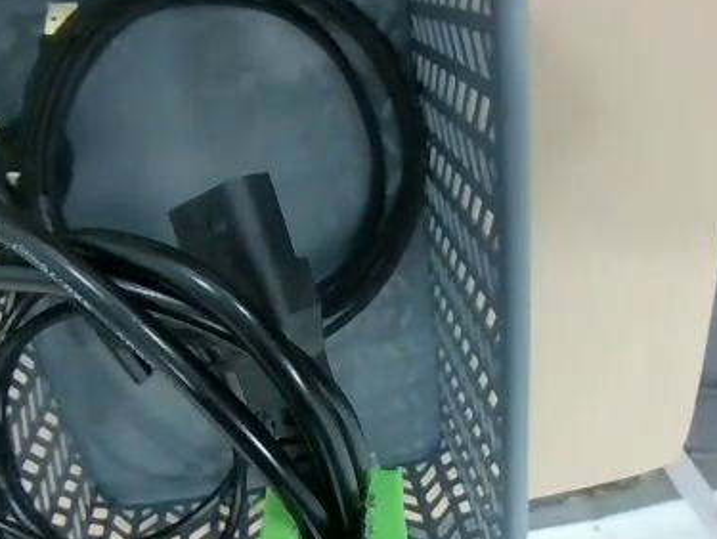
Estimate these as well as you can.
[INFO] sensor-to-spot at pixel (620, 186) distance: 32.7 centimetres
[INFO] which nearer the spot at pixel (8, 371) vs the basket at (498, 237): The basket at (498, 237)
[INFO] nearer the camera, the spot at pixel (446, 167) or the spot at pixel (710, 452): The spot at pixel (446, 167)
[INFO] the spot at pixel (44, 213) distance from lens: 26.4 centimetres
[INFO] the spot at pixel (446, 167) to the basket at (498, 237) straight line: 6.7 centimetres
[INFO] true distance the spot at pixel (710, 452) to the spot at pixel (620, 186): 151.5 centimetres
